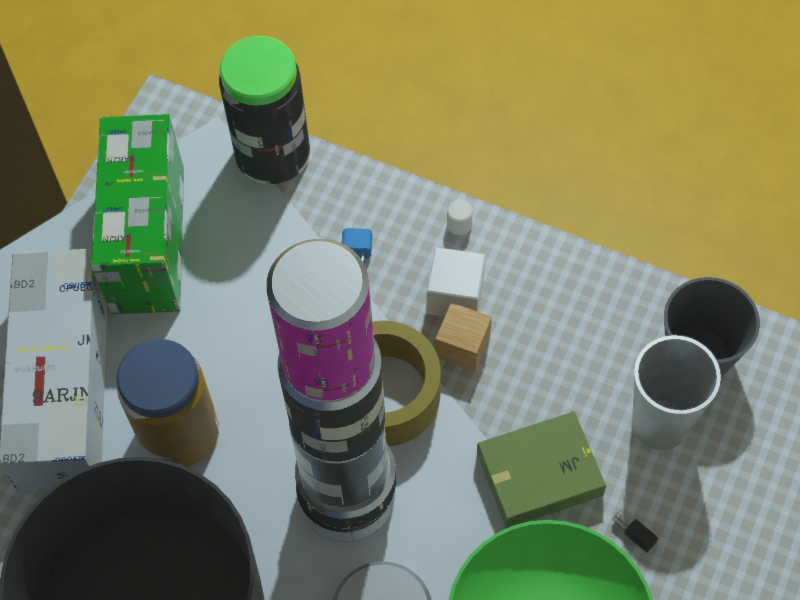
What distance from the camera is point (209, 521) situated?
132.9 cm

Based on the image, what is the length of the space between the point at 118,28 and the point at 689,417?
4.782ft

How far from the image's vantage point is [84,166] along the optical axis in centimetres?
231.9

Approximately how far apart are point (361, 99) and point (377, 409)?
1.306 meters

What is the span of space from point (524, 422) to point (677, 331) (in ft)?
0.544

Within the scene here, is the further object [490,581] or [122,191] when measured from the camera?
[122,191]

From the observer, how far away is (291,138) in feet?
4.681

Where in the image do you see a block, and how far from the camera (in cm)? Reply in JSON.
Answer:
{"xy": [455, 280], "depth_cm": 138.3}

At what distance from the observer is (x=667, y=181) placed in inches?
90.02

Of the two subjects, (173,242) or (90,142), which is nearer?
(173,242)

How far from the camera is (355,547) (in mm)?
1320

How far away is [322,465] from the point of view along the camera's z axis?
1177 millimetres

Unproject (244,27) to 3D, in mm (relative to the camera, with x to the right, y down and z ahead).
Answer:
(-248, -435, 2432)

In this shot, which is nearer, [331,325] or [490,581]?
[331,325]

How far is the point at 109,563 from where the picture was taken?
131.4 cm

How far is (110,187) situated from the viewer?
1.377 metres

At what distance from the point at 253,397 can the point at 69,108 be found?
1122mm

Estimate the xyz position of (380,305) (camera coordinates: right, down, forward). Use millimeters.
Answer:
(-18, 5, 1426)

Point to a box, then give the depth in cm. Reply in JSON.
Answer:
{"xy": [540, 469], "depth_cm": 132.0}
